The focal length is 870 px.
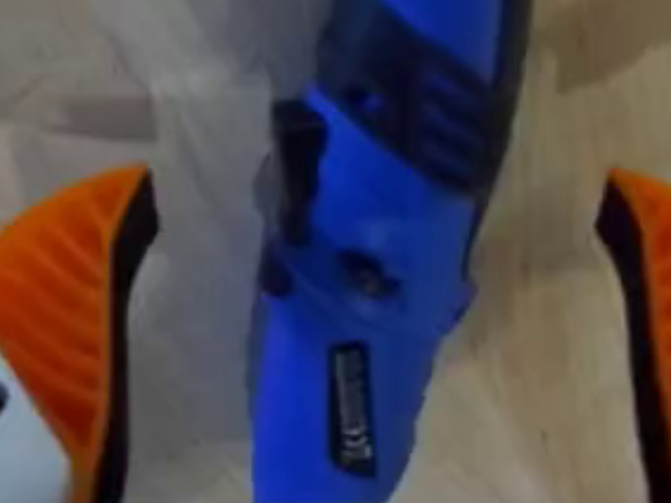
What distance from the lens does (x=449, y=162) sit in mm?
164

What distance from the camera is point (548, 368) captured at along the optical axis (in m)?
0.295

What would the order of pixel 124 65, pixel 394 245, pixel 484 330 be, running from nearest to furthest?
pixel 394 245 → pixel 124 65 → pixel 484 330

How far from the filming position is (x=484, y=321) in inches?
10.90

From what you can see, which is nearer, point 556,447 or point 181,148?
point 181,148

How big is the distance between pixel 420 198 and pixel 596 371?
0.526ft

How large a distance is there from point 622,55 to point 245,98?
101mm

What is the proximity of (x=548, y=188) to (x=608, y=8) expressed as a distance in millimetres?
55

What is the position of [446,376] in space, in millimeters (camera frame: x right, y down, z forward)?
(37, 41, 289)

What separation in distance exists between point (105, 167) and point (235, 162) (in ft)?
0.108

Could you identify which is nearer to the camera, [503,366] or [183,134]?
[183,134]

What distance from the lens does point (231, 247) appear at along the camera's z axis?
245 mm

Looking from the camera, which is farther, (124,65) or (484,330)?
(484,330)

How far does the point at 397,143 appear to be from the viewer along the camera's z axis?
0.162 m

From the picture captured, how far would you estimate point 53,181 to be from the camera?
0.734ft

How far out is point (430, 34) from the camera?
15.3 centimetres

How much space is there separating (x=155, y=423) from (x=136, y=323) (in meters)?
0.043

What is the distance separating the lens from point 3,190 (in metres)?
0.224

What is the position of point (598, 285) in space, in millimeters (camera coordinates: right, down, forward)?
(84, 11, 275)

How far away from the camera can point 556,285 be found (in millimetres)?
272

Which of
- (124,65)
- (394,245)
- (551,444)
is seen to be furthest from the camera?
(551,444)

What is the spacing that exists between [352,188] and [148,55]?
0.235 feet

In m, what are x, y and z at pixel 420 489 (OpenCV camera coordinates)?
(0.031, 0.086, 0.323)
